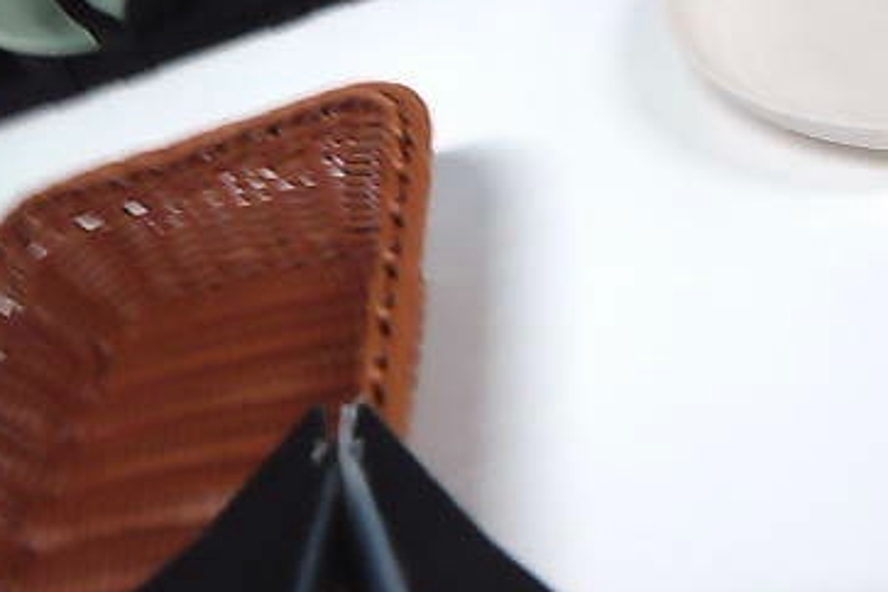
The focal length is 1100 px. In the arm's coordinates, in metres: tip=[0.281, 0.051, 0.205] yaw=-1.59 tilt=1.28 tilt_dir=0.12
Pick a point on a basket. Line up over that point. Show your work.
Basket: at (152, 351)
Going straight down, the gripper lands: below the image
Offset right in the image ~ -0.154 m
Offset up in the image ~ 0.221 m
Image right, in the arm's axes = (cos(yaw), sin(yaw)) = (cos(-1.59), sin(-1.59)) = (-0.019, -1.000)
Image up, in the arm's axes = (-sin(yaw), cos(yaw)) = (1.000, -0.019)
Move = offset right * image right + offset up * image up = -0.154 * (-0.019, -1.000) + 0.221 * (1.000, -0.019) = (0.224, 0.150) m
Target = tip + move = (0.281, 0.051) + (0.224, 0.150) = (0.505, 0.201) m
Distance to move = sqrt(0.224**2 + 0.150**2) = 0.270 m
Lined up before the move (within 0.02 m)? 0.270 >= 0.02, so no
